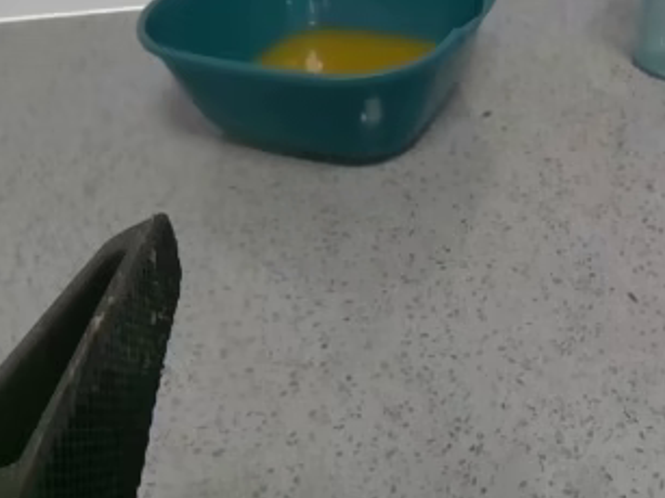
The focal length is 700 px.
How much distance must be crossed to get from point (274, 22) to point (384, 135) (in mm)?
193

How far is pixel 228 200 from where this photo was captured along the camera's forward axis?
1.453ft

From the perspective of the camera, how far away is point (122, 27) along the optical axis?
2.116 feet

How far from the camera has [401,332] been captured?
34.7cm

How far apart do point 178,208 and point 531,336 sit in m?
0.230

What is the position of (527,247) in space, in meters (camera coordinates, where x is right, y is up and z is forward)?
(0.108, 0.001, 0.378)

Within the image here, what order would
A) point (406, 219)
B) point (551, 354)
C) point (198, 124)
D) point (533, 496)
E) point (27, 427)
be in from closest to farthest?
point (27, 427)
point (533, 496)
point (551, 354)
point (406, 219)
point (198, 124)

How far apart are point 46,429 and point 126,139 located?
0.455 meters

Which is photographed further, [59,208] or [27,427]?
[59,208]

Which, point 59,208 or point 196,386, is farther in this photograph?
point 59,208

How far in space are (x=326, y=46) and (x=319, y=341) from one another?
29.7 centimetres

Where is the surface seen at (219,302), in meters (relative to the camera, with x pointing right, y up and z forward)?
(-0.059, -0.028, 0.380)

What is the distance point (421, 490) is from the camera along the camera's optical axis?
284 millimetres

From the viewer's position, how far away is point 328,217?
1.373ft

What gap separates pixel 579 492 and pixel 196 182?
0.298 m

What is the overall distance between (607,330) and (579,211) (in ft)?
0.291

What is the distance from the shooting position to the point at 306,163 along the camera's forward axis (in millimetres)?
460

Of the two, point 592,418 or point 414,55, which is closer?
point 592,418

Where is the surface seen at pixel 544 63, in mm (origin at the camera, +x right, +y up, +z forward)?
(159, 138, 513)

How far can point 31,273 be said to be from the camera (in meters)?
0.416

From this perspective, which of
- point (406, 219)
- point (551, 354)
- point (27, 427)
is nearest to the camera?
point (27, 427)

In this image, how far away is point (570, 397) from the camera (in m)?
0.306

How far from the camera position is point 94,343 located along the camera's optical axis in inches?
3.55
